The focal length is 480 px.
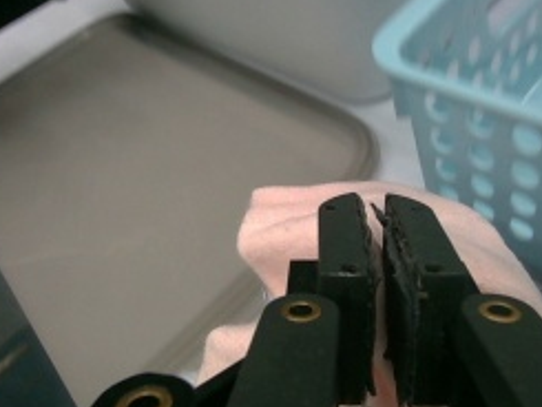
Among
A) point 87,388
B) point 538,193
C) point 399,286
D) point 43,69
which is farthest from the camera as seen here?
point 43,69

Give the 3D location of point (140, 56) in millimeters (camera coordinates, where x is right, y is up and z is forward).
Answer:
(-95, 109, 370)

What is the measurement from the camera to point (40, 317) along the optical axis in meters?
0.237

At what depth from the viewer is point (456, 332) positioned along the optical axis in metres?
0.071

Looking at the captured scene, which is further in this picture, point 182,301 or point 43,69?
point 43,69

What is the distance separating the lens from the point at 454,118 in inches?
5.55

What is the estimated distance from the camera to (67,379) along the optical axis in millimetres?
210

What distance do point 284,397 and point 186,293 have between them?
0.168 metres

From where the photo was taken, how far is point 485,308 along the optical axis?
2.71 inches

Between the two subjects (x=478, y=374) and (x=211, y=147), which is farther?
(x=211, y=147)

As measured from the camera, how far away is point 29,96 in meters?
0.382

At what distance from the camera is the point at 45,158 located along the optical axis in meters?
0.322

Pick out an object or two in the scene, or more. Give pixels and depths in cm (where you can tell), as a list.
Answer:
- blue basket (525,147): 12.7 cm
- pink sock (282,226)
- shiny metal tray (102,180): 28.9 cm

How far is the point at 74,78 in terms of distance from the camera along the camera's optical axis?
0.379 metres

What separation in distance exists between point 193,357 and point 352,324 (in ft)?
0.433

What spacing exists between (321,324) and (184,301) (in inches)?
6.13

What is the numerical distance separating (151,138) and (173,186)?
50mm

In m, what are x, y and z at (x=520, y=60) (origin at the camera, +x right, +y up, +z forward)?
(0.114, 0.065, 0.206)
